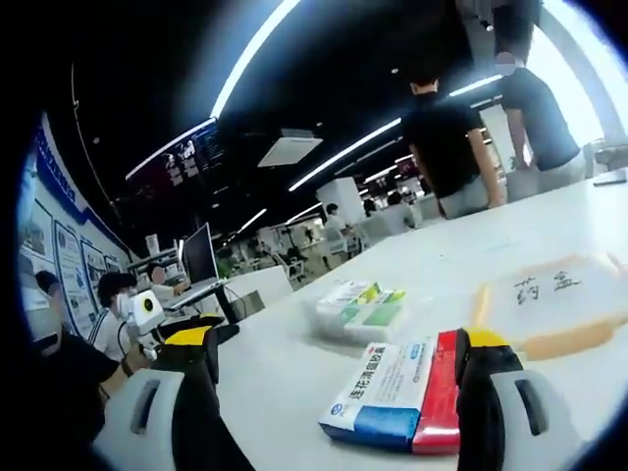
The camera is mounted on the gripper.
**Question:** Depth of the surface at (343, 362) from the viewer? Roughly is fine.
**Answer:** 10 inches

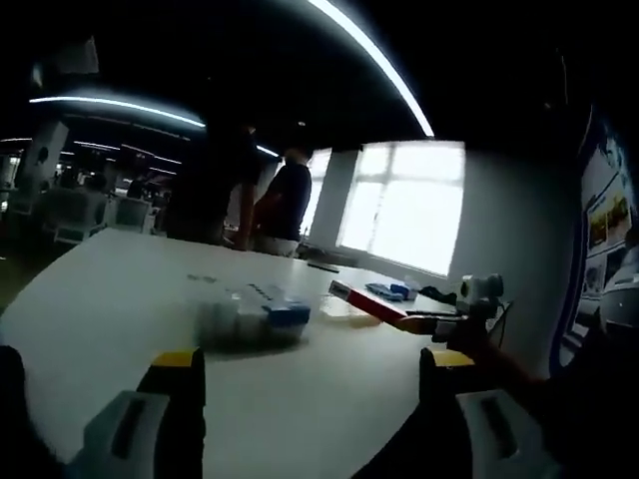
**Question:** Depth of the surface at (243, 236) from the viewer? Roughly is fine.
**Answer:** 46 inches

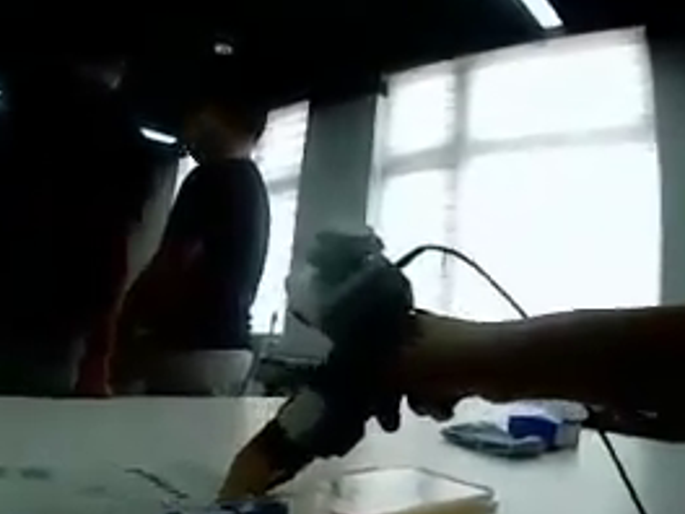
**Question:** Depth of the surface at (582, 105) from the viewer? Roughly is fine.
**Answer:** 104 inches

